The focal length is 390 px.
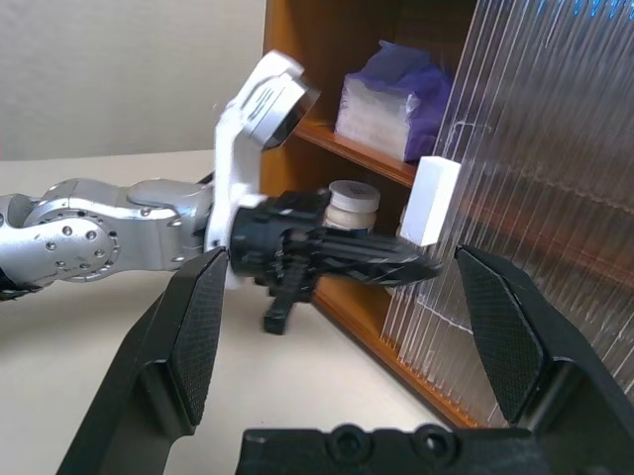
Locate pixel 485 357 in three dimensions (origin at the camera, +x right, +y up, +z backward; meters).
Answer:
(0.041, -0.028, -0.090)

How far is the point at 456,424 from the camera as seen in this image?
28.0 cm

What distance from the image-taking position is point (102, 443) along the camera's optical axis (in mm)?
59

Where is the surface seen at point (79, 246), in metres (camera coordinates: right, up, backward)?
(-0.131, -0.006, -0.219)

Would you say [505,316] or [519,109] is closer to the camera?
[505,316]

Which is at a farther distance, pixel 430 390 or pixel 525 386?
pixel 430 390

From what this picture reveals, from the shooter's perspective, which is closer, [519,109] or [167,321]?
[167,321]

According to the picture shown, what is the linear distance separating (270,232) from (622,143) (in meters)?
0.170

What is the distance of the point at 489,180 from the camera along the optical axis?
22.4 cm

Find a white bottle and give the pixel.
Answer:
[352,206]

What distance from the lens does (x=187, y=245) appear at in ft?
0.744

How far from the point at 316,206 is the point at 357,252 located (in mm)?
34

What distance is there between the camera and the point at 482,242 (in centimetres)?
23.8

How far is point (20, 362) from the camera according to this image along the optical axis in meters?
0.291

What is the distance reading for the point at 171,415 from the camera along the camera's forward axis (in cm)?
7.4

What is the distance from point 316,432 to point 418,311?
24.0 centimetres

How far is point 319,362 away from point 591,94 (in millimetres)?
264

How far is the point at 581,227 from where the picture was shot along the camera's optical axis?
194 mm
